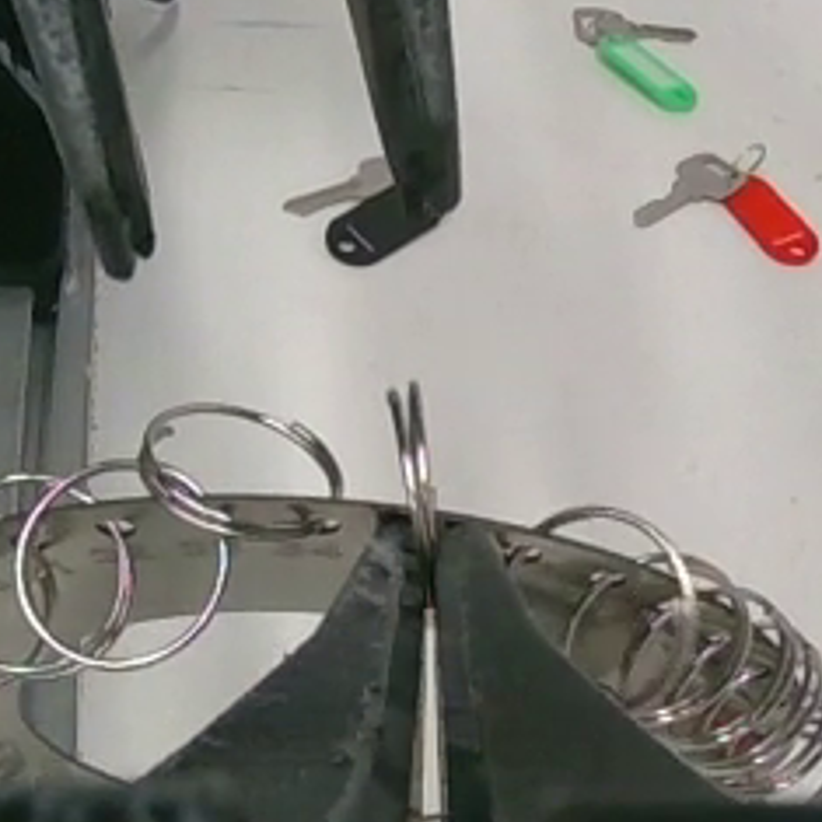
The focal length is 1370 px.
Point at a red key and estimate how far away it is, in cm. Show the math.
Pixel: (785, 236)
Edge pixels: (738, 185), (807, 260)
Apparent size = √((807 − 738)² + (260 − 185)²) = 102 px
Actual size ≈ 3.9 cm
Depth = focal length × actual size / apparent size = 1370 × 3.9 / 102 = 52.4 cm
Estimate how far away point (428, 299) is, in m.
0.46
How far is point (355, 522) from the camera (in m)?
0.16
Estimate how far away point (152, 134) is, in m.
0.49
